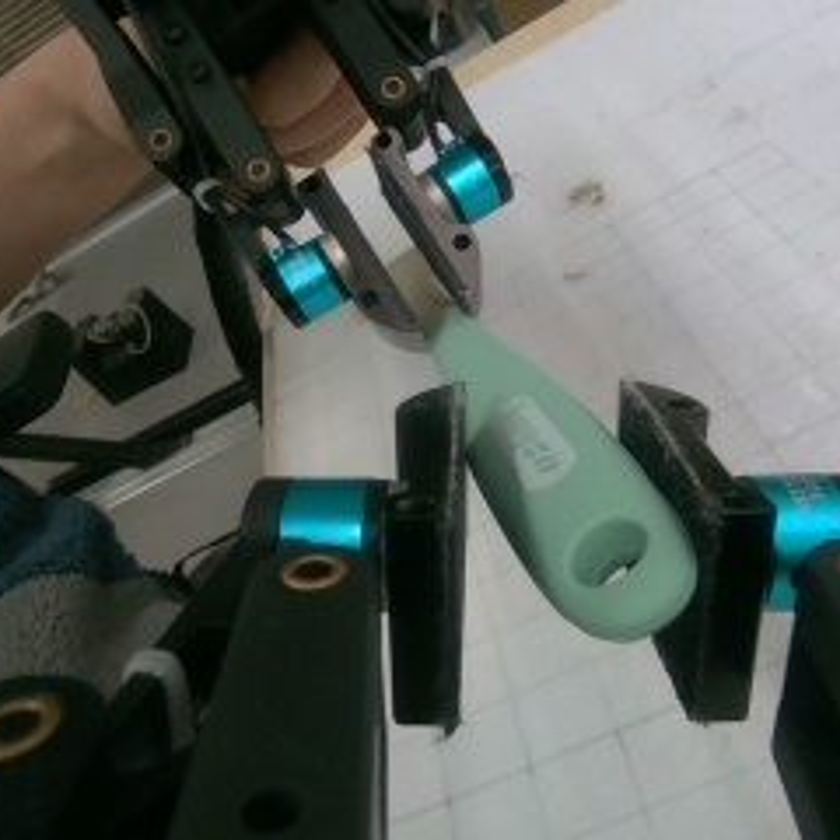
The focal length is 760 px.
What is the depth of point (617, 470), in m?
0.084
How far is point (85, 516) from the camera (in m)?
0.378
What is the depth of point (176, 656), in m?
0.068
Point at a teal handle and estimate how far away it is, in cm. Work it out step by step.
Location: (582, 512)
Opposite edges: (492, 510), (608, 433)
Size in pixels = √((608 - 492)² + (510 - 433)²) = 139 px
Physical size ≈ 1.6 cm
Distance from the camera = focal length · physical size / size in pixels = 760 · 1.6 / 139 = 8.7 cm
